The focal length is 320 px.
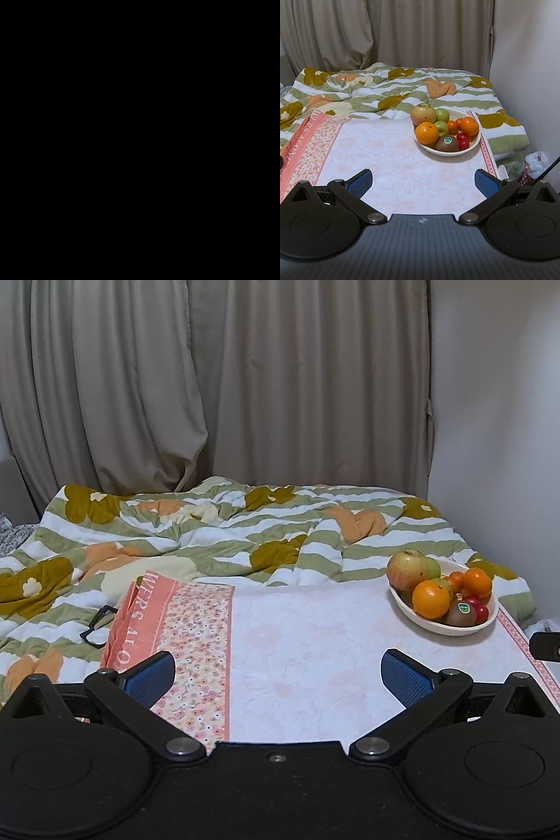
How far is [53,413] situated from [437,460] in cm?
192.5

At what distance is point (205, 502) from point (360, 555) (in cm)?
66.1

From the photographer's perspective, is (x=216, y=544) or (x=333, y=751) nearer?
(x=333, y=751)

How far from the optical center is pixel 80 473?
4.486 feet

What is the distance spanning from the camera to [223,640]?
18.08 inches

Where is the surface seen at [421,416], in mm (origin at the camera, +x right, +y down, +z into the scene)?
(697, -726, 1384)

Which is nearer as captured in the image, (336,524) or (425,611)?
(425,611)

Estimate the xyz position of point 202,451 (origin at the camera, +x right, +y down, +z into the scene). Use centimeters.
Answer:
(-37.2, -52.5, 146.2)

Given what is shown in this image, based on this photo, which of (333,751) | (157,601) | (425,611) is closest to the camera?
(333,751)

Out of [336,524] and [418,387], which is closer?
[336,524]

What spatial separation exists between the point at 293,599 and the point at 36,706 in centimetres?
47.7

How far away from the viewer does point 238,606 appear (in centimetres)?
52.5

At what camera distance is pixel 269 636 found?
464 mm

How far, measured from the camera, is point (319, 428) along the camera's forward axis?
1.478 metres

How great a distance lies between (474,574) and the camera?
0.481 m

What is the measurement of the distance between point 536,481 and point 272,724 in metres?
1.080

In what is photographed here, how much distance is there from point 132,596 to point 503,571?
2.914ft

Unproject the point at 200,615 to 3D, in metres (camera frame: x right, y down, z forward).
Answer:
(-0.130, 0.088, 0.505)

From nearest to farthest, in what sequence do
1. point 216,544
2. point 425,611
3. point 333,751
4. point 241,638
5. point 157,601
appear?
point 333,751, point 425,611, point 241,638, point 157,601, point 216,544

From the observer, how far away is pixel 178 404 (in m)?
1.256

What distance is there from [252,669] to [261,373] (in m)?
1.384

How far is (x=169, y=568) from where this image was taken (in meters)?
0.898

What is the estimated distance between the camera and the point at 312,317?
1154 millimetres
